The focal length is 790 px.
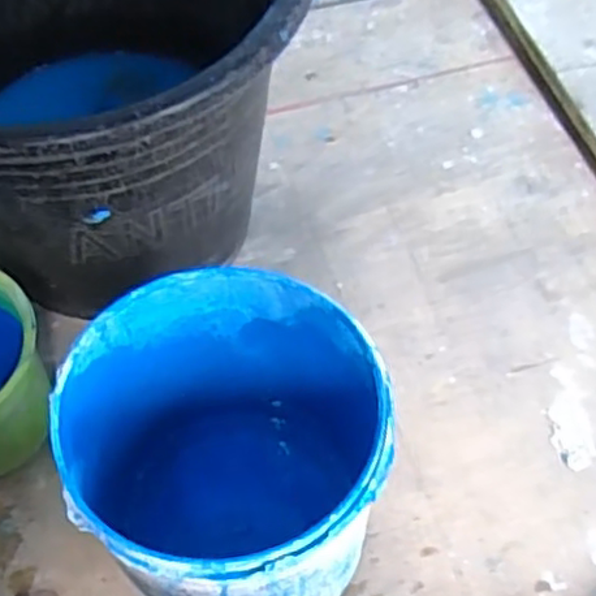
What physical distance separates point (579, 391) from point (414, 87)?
0.349 m

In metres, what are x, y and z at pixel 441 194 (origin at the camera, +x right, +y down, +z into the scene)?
(0.128, -0.090, 0.730)

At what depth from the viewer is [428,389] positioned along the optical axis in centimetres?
62.0

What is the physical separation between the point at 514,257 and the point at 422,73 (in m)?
0.231

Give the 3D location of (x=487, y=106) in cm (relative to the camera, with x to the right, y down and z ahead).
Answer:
(17.9, -17.9, 78.4)

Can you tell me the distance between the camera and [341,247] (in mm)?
701

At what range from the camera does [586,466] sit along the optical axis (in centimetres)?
58.2

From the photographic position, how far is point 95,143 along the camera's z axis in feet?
1.423

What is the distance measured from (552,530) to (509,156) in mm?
352

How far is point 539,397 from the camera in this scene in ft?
2.015

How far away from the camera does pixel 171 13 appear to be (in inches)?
26.93

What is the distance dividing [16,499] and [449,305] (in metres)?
0.378

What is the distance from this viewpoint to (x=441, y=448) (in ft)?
1.936

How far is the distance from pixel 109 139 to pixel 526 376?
370mm

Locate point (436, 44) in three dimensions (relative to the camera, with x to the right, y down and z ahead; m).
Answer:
(0.138, -0.250, 0.833)

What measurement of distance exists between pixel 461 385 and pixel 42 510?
0.334 metres

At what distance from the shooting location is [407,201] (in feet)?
2.382

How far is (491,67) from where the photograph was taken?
0.816 meters
